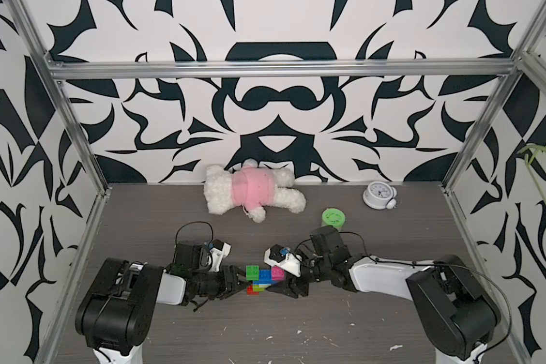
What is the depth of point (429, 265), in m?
0.58
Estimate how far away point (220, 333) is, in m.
0.91
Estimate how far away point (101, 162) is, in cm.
120.2
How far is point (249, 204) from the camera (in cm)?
111.2
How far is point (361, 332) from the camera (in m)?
0.92
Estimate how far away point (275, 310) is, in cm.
94.1
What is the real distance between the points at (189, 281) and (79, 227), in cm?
56.6
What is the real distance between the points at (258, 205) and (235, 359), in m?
0.46
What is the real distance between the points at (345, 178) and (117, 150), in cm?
76.8
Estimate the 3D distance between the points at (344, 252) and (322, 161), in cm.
49.3
